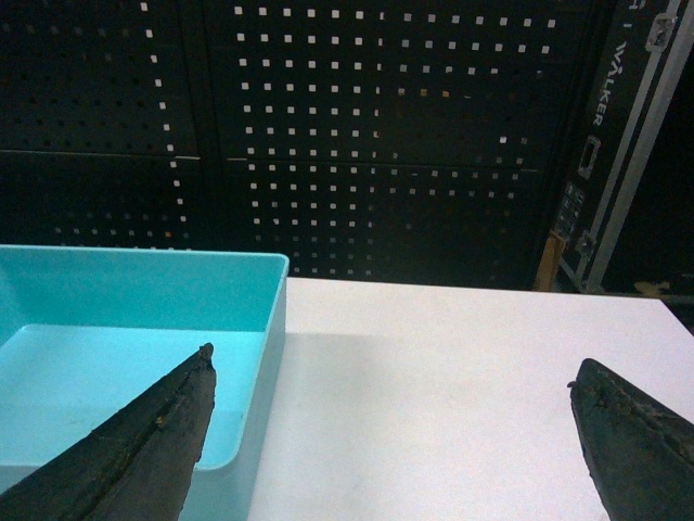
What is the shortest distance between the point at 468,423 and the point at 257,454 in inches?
7.66

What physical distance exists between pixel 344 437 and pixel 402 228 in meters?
0.541

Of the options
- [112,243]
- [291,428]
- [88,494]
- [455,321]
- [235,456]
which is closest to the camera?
[88,494]

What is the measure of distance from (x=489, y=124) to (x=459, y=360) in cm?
47.1

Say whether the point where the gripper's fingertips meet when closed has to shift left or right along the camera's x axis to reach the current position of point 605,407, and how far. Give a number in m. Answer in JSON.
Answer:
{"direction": "right", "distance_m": 0.042}

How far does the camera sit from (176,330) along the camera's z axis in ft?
1.612

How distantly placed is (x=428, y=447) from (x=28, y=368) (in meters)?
0.406

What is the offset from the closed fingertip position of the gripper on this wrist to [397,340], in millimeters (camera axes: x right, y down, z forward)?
(42, 58, 406)

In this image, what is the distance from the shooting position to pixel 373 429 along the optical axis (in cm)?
40.3

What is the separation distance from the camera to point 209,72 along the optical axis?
28.51 inches

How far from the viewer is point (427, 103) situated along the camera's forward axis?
74.8 centimetres

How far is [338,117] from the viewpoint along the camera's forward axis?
0.762m

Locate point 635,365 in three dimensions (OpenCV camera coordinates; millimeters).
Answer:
(314, 106, 484)

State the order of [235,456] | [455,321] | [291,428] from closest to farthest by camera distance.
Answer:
[235,456]
[291,428]
[455,321]

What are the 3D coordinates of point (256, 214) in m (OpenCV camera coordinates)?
(-0.190, -0.110, 0.859)

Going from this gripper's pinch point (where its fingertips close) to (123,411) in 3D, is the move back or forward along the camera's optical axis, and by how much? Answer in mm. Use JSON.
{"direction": "back", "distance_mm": 22}

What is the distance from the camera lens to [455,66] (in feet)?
2.349

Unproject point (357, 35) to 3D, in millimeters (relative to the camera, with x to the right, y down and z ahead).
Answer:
(6, -374, 693)

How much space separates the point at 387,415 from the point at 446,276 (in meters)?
0.544

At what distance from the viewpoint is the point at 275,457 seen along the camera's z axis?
37.6cm

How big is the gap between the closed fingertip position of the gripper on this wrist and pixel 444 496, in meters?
0.304

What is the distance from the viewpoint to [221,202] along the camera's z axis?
33.31 inches

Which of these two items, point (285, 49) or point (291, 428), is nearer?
point (291, 428)

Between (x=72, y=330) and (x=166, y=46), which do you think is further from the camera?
(x=166, y=46)

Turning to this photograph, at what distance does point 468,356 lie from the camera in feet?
1.600

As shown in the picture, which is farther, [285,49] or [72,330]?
[285,49]

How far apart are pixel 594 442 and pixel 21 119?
0.987 metres
